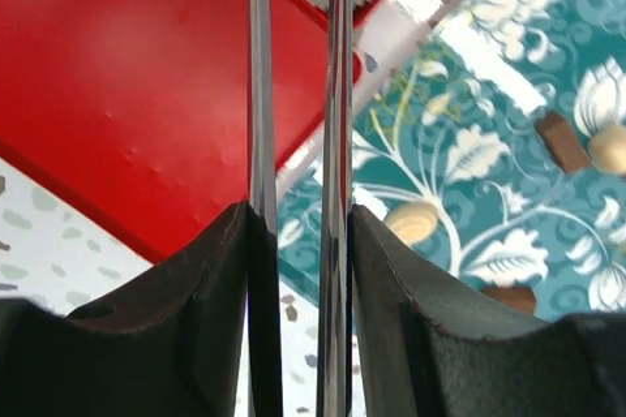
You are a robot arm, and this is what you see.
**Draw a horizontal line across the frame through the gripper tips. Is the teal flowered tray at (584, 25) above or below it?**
above

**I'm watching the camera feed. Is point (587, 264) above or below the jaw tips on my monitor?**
below

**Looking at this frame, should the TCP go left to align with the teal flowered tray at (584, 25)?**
no

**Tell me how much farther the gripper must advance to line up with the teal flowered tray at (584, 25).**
6.7 inches

